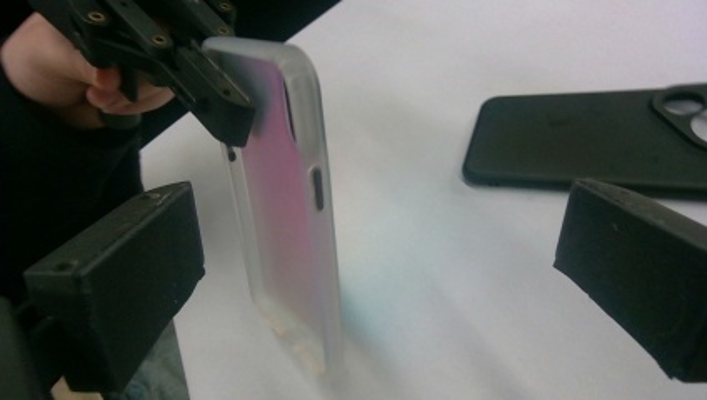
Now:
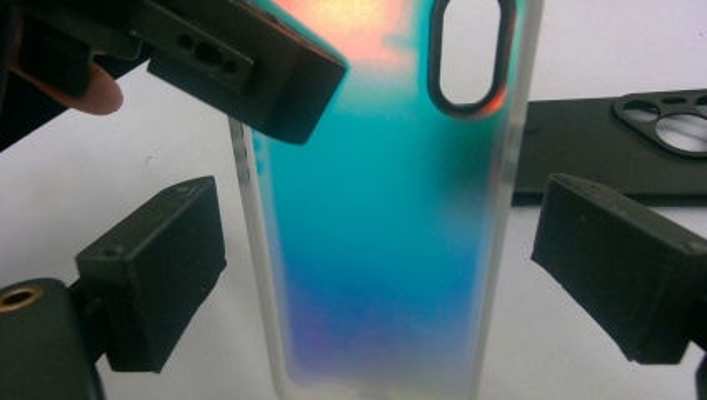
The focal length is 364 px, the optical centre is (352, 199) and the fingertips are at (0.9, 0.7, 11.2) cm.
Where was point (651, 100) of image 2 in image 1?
[698, 92]
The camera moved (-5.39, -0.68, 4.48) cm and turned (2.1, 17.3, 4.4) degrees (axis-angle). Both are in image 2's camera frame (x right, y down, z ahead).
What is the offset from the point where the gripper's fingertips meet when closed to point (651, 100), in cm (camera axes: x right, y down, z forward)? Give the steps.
In image 1: (698, 92)
Lens distortion: small
With the camera's turn undone = (698, 92) rotated by (-2.1, -17.3, -4.4) degrees = (523, 108)
Shift in x = 523 - 651 = -128 px
Pixels from centre = 523 - 352 = 171 px
Depth = (focal length * move right - pixels from centre * move ahead) / shift = (364 * (-5.39) - 171 * 4.48) / (-128) = (-1961.96 - 766.08) / (-128) = -2728.04 / (-128) = 21.3 cm
Right of the camera: about 17.7 cm
Down from the camera: about -5.9 cm
From the fingertips = (right, down, depth) - fingertips = (17.7, -5.9, 21.3) - (0.9, 0.7, 11.2) = (16.8, -6.6, 10.1) cm
Would the fingertips close on that exact spot? no
